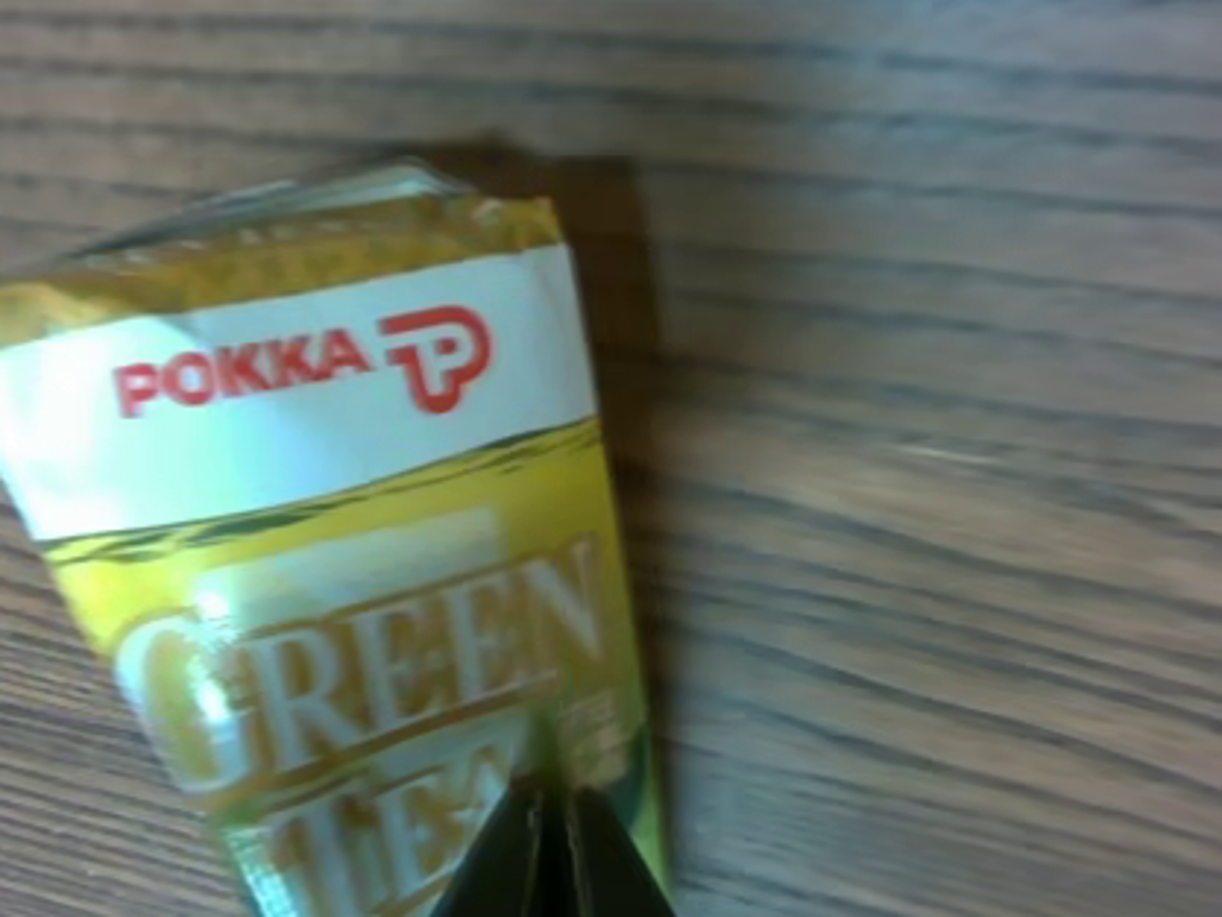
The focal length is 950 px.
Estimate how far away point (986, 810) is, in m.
0.141
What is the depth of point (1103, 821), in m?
0.139
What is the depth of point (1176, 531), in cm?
12.4
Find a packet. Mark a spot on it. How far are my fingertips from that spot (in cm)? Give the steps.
Where the fingertips would meet: pixel (545, 839), depth: about 9.5 cm
Packet: pixel (279, 394), depth: about 8.7 cm
Forward = object depth - fingertip depth = 8.7 - 9.5 = -0.8 cm
Right of the fingertips: about -2.4 cm
Down from the fingertips: about -4.4 cm
Straight-line distance = sqrt(forward^2 + right^2 + down^2) = sqrt((-0.8)^2 + (-2.4)^2 + (-4.4)^2) = 5.1 cm
